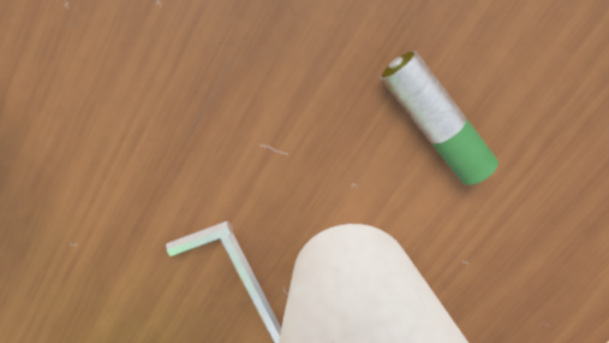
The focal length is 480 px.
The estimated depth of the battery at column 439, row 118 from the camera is 16.2 cm.
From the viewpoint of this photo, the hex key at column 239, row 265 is 19.1 cm away.
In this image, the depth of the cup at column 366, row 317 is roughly 12.8 cm.
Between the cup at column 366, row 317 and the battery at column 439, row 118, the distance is 7.1 cm.
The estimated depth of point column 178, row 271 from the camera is 19.8 cm.
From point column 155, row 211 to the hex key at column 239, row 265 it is 3.9 cm.
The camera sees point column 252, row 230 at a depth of 19.2 cm.
